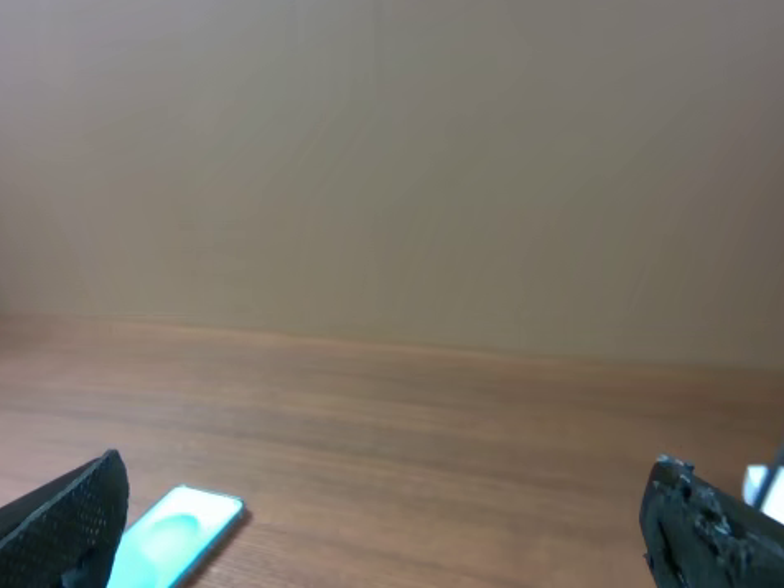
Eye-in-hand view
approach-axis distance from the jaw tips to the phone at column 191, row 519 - 21.3 cm.
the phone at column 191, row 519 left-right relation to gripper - Left.
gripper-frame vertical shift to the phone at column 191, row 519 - 24.5 cm down.
